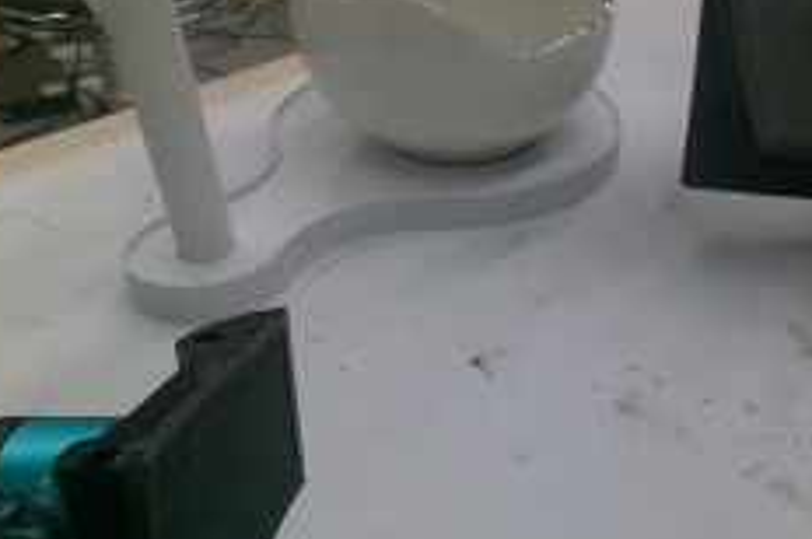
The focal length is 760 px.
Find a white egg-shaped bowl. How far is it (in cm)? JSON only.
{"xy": [477, 71], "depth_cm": 28.1}
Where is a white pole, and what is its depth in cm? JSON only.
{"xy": [138, 1], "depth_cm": 22.0}
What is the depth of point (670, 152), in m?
0.379
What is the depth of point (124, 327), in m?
0.264
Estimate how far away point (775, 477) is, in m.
0.219
